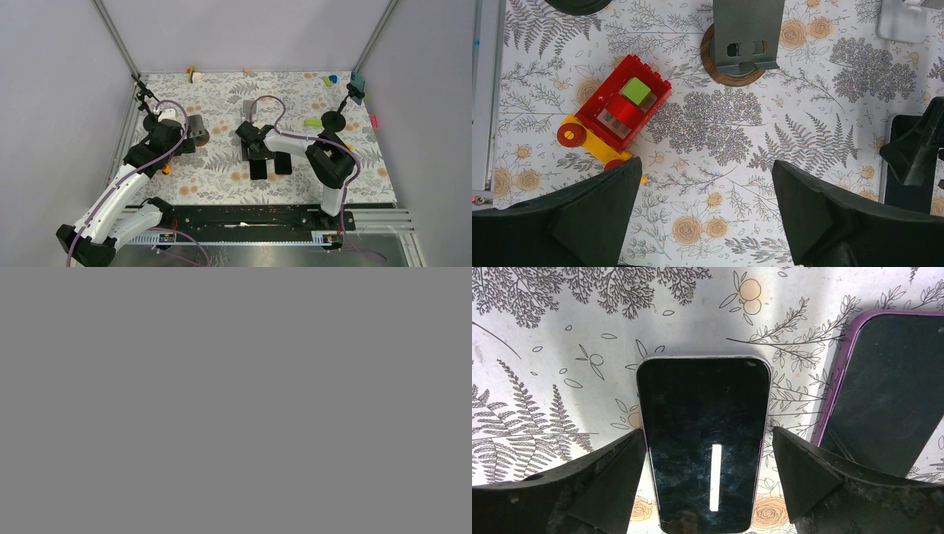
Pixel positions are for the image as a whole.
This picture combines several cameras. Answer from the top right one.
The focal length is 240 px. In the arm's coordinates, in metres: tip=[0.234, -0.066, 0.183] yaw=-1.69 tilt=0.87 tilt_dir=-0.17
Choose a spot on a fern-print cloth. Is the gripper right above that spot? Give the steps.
Fern-print cloth: at (706, 183)
Spot straight below the gripper: (699, 149)
Offset right in the picture ≈ 0.009 m
Offset up in the picture ≈ -0.046 m
Picture right, in the arm's axes = (cos(yaw), sin(yaw)) = (cos(-1.69), sin(-1.69)) = (-0.119, -0.993)
Picture up, in the arm's axes = (-sin(yaw), cos(yaw)) = (0.993, -0.119)
Move = offset right × picture right + offset up × picture up = 0.009 × (-0.119, -0.993) + (-0.046) × (0.993, -0.119) = (-0.047, -0.003) m
Goal = tip + move = (0.234, -0.066) + (-0.047, -0.003) = (0.187, -0.069) m
Length of the move = √((-0.047)² + (-0.003)²) = 0.047 m
Lined up (within 0.02 m)? 0.047 ≥ 0.02, so no
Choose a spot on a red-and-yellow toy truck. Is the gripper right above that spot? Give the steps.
Red-and-yellow toy truck: at (619, 108)
Spot straight below the gripper: (699, 149)
Offset right in the picture ≈ -0.098 m
Offset up in the picture ≈ 0.051 m
Picture right, in the arm's axes = (cos(yaw), sin(yaw)) = (cos(-1.69), sin(-1.69)) = (-0.119, -0.993)
Picture up, in the arm's axes = (-sin(yaw), cos(yaw)) = (0.993, -0.119)
Move = offset right × picture right + offset up × picture up = -0.098 × (-0.119, -0.993) + 0.051 × (0.993, -0.119) = (0.062, 0.091) m
Goal = tip + move = (0.234, -0.066) + (0.062, 0.091) = (0.296, 0.025) m
Length of the move = √(0.062² + 0.091²) = 0.110 m
Lined up (within 0.02 m)? 0.110 ≥ 0.02, so no
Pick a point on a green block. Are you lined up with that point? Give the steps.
Green block: at (636, 90)
Spot straight below the gripper: (699, 149)
Offset right in the picture ≈ -0.077 m
Offset up in the picture ≈ 0.073 m
Picture right, in the arm's axes = (cos(yaw), sin(yaw)) = (cos(-1.69), sin(-1.69)) = (-0.119, -0.993)
Picture up, in the arm's axes = (-sin(yaw), cos(yaw)) = (0.993, -0.119)
Move = offset right × picture right + offset up × picture up = -0.077 × (-0.119, -0.993) + 0.073 × (0.993, -0.119) = (0.082, 0.068) m
Goal = tip + move = (0.234, -0.066) + (0.082, 0.068) = (0.316, 0.002) m
Length of the move = √(0.082² + 0.068²) = 0.107 m
Lined up (within 0.02 m)? 0.107 ≥ 0.02, so no
